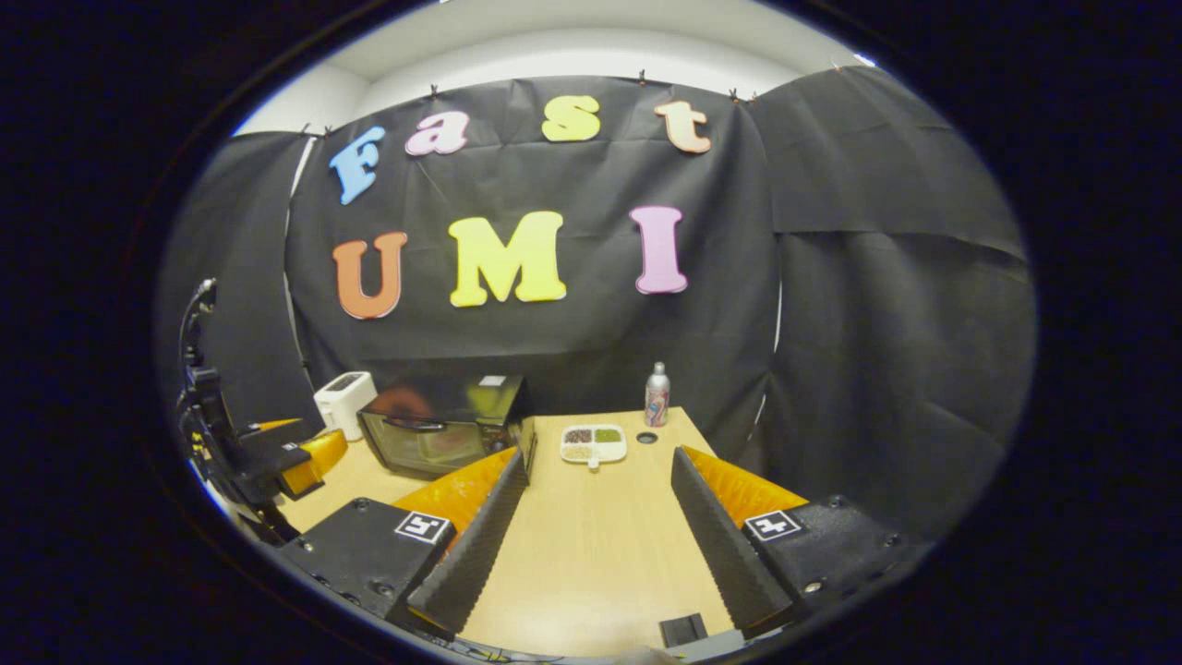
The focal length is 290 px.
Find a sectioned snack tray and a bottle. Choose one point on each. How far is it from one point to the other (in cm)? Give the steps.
Sectioned snack tray: pixel (580, 435), depth ~ 70.0 cm
Bottle: pixel (658, 381), depth ~ 72.1 cm
Gap across the image ~ 24.8 cm
Depth gap = 72.1 - 70.0 = 2.1 cm
Distance = sqrt(gap across the image**2 + depth gap**2) = sqrt(24.8**2 + 2.1**2) = 24.9 cm
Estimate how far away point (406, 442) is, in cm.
46.9
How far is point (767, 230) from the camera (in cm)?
81.6
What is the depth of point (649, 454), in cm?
62.3
